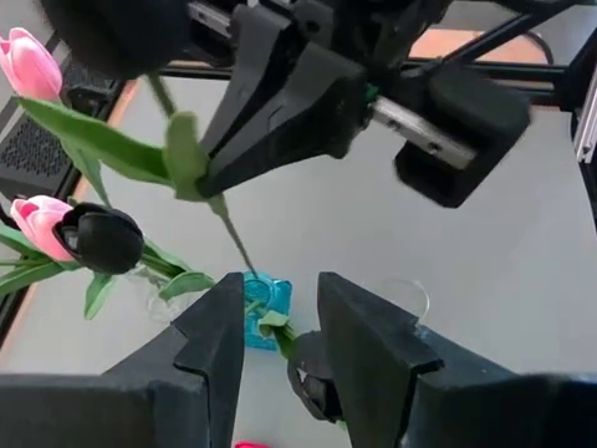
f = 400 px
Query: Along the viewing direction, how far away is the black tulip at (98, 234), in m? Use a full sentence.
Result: The range from the camera to the black tulip at (98, 234) is 0.189 meters.
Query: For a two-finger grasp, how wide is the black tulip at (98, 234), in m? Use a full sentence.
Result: The black tulip at (98, 234) is roughly 0.039 meters across.
